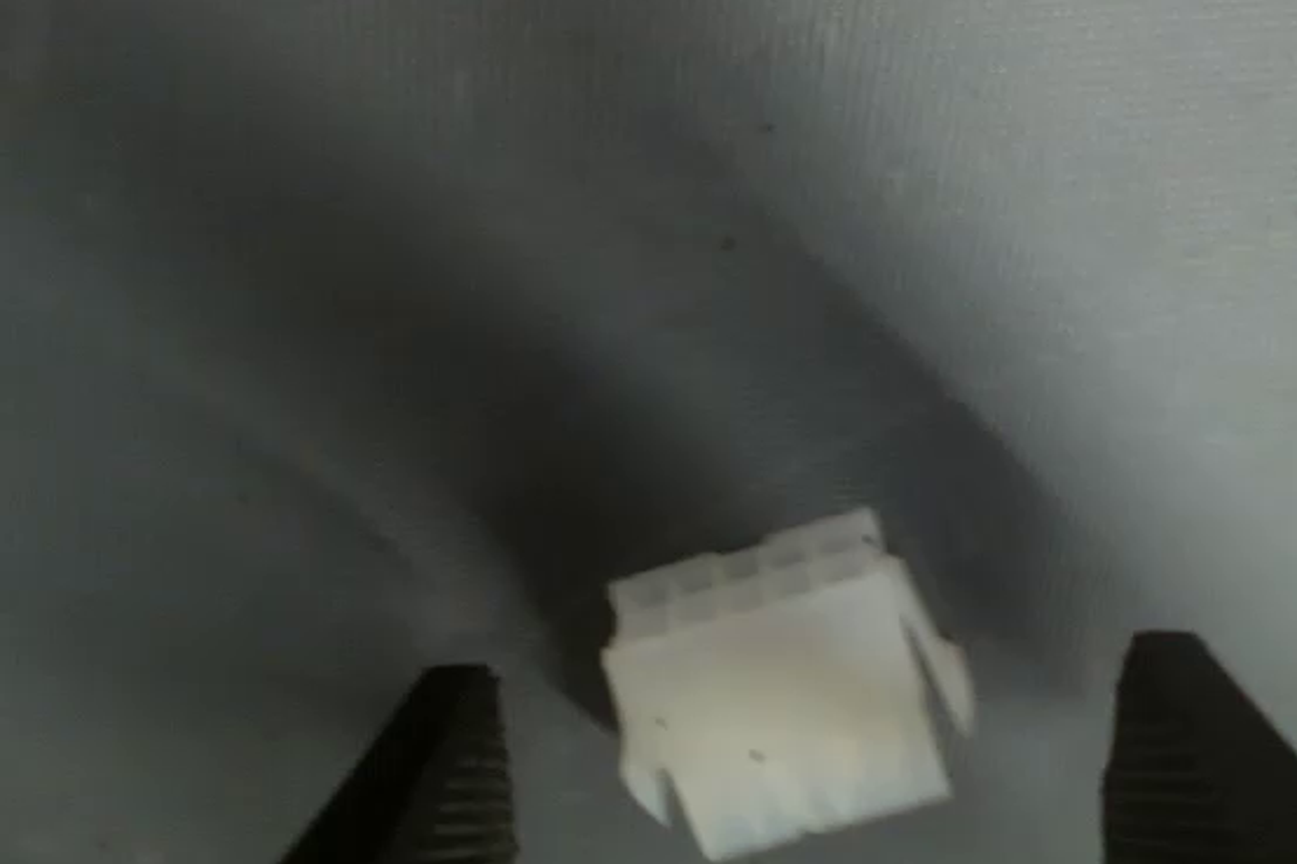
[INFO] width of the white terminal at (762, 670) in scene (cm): 3
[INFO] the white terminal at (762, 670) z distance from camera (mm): 121
